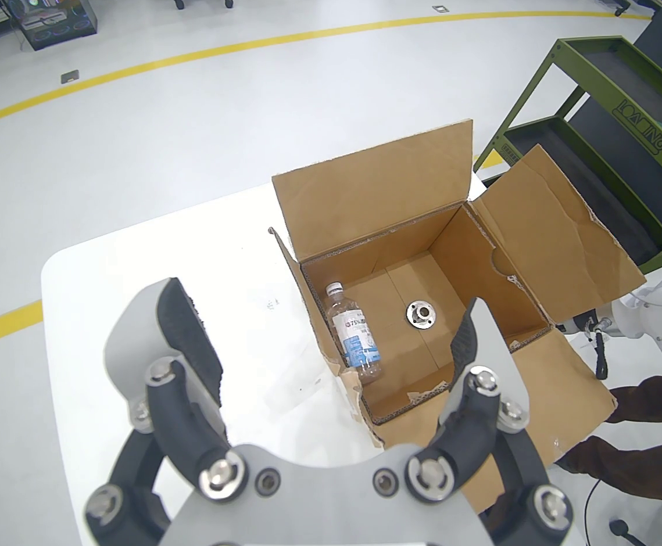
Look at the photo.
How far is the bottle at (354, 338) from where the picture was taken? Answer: About 44.5 centimetres from the camera.
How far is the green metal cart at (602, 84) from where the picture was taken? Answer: About 67.9 centimetres from the camera.
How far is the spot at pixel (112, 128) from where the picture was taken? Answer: About 147.9 centimetres from the camera.
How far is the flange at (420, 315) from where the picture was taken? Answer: About 53.2 centimetres from the camera.
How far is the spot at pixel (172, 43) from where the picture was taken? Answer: About 183.7 centimetres from the camera.
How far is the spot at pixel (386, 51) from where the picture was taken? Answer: About 200.3 centimetres from the camera.
